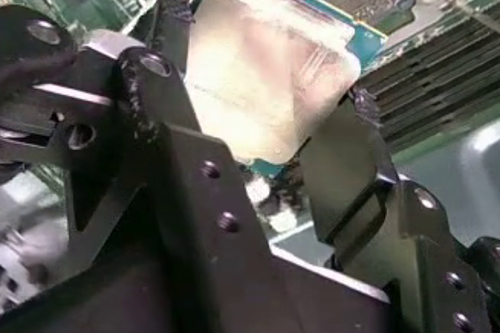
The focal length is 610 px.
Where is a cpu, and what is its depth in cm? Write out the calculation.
Pixel: (266, 75)
Endpoints: (190, 26), (332, 109)
Size in pixels = √((332 - 190)² + (109 - 26)²) = 164 px
Actual size ≈ 3.9 cm
Depth = focal length × actual size / size in pixels = 610 × 3.9 / 164 = 14.5 cm
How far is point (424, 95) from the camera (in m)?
0.233
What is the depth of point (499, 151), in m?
0.232
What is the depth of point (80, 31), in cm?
22.6
